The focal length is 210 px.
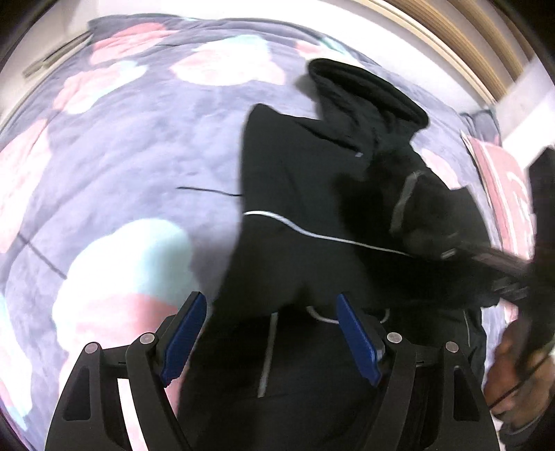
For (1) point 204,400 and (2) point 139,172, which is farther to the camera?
(2) point 139,172

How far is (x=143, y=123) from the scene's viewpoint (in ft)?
0.769

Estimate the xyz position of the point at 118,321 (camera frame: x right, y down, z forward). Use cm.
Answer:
(-14.9, 8.5, 15.3)

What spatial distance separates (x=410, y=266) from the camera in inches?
9.32

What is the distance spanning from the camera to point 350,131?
303 millimetres

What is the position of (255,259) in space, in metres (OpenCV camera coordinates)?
(-0.017, 0.025, 0.206)

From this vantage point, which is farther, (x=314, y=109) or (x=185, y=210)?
(x=314, y=109)

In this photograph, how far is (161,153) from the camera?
0.745ft

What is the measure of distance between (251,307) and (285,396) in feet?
0.309

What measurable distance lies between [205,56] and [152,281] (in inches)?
17.54

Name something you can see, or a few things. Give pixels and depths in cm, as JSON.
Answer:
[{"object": "large black jacket", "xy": [295, 173], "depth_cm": 25.3}, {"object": "bed", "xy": [139, 156], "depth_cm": 21.7}]

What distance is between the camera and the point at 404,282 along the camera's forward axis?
0.229 metres

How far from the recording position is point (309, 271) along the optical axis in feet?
0.711

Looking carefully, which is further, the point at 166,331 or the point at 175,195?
the point at 175,195

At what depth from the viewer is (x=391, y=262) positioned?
0.797 ft

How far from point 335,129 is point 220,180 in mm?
197

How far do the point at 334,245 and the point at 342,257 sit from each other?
0.017 meters

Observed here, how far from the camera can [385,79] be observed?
1.541 feet
